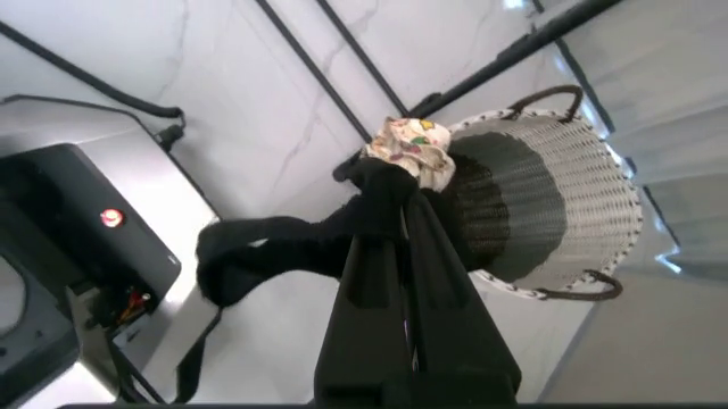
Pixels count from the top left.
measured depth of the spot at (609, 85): 127.8 cm
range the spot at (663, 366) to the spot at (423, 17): 120.6 cm
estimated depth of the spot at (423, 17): 111.1 cm
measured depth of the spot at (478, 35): 118.5 cm
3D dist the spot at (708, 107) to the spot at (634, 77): 21.9 cm
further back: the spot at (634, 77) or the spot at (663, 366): the spot at (634, 77)
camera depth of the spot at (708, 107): 108.3 cm
